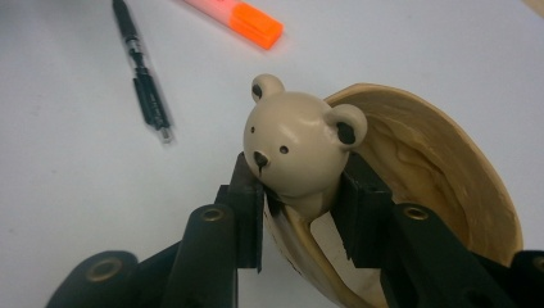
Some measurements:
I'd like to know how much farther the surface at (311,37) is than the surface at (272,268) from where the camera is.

6.1 centimeters.

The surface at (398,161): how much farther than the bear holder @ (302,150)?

6.9 centimeters.

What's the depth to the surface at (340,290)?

8.2 centimeters.

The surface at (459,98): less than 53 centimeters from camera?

Yes.

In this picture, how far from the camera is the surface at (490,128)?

21.6 centimeters.

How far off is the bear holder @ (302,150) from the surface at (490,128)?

21.7 centimeters.

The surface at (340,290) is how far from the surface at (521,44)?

29.3 centimeters.

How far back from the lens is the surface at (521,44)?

24.5 centimeters.

